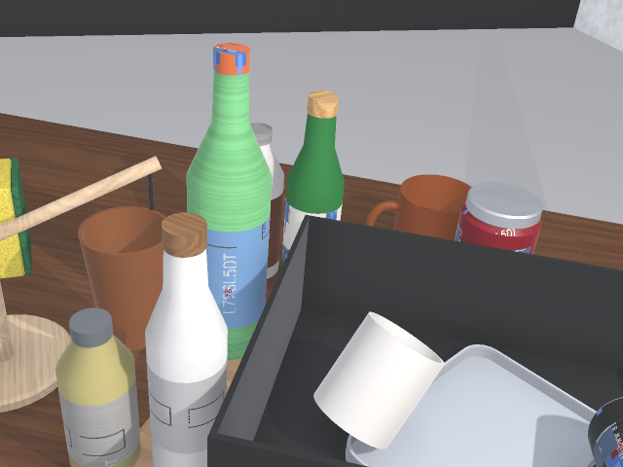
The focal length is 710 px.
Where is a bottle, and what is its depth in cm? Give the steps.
Pixel: (98, 394)
Endpoints: (59, 391), (135, 385)
Span in the image = sqrt((135 - 59)^2 + (391 - 385)^2) = 76 px
Actual span ≈ 5.6 cm
Distance = focal length * actual span / span in the image = 710 * 5.6 / 76 = 52.3 cm
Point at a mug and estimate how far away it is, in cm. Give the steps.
Pixel: (377, 381)
Endpoints: (339, 356), (414, 407)
Span in the image = sqrt((414 - 339)^2 + (407 - 356)^2) = 91 px
Actual span ≈ 7.4 cm
Distance = focal length * actual span / span in the image = 710 * 7.4 / 91 = 57.7 cm
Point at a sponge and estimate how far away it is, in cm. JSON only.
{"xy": [9, 210], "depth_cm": 63.6}
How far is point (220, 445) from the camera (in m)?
0.463
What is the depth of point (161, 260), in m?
0.597
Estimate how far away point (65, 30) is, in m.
3.634
